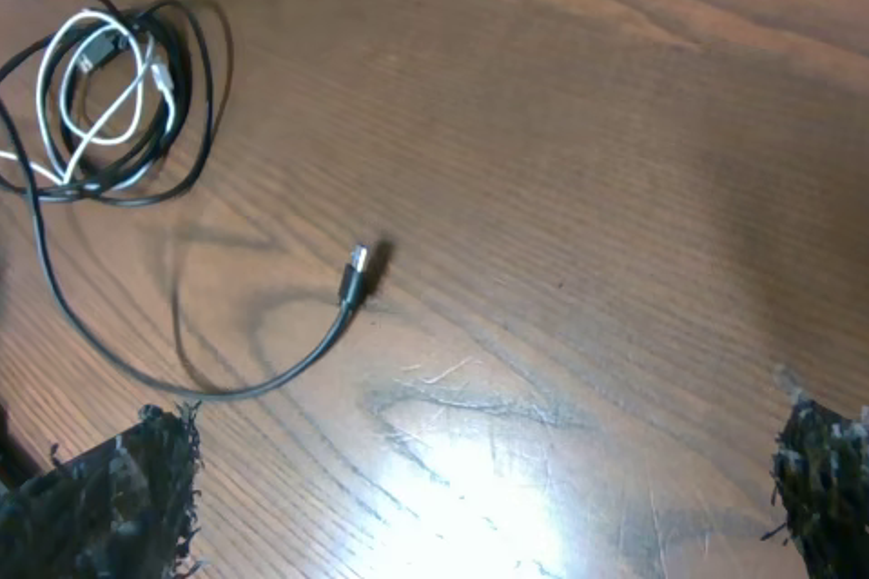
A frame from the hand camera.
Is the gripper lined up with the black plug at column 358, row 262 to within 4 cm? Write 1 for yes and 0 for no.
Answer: 0
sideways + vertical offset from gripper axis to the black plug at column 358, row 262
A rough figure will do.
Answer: 6 cm to the left; 7 cm down.
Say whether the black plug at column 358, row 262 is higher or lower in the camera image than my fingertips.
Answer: Higher.
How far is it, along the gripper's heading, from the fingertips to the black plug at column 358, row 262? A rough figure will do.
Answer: 21 cm.
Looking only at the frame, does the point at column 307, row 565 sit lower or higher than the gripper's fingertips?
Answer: Lower.
